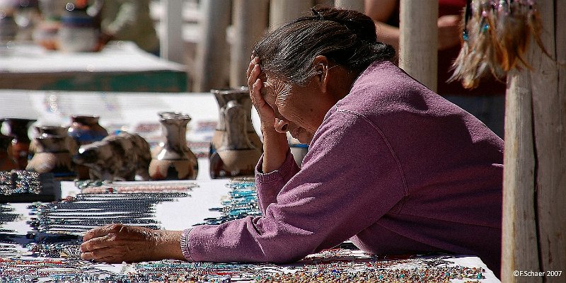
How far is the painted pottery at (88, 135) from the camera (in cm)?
846.9
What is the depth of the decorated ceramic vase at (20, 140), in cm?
834.4
